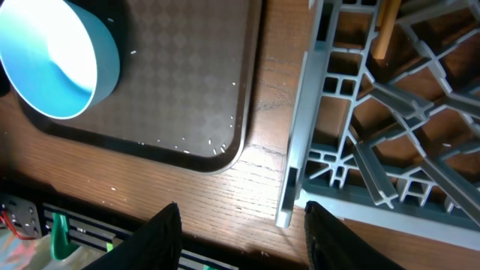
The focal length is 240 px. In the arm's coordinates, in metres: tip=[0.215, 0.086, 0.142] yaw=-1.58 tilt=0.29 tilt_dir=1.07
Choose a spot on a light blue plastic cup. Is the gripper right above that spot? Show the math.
Light blue plastic cup: at (58, 51)
Going straight down, the gripper lands at: (278, 125)
Offset right in the picture ≈ -0.253 m
Offset up in the picture ≈ 0.071 m
Picture right, in the arm's axes = (cos(yaw), sin(yaw)) = (cos(-1.58), sin(-1.58)) = (-0.009, -1.000)
Picture up, in the arm's axes = (-sin(yaw), cos(yaw)) = (1.000, -0.009)
Move = offset right × picture right + offset up × picture up = -0.253 × (-0.009, -1.000) + 0.071 × (1.000, -0.009) = (0.073, 0.252) m
Goal = tip + move = (0.215, 0.086) + (0.073, 0.252) = (0.288, 0.338) m
Distance to move = √(0.073² + 0.252²) = 0.262 m
Lined up (within 0.02 m)? 0.262 ≥ 0.02, so no
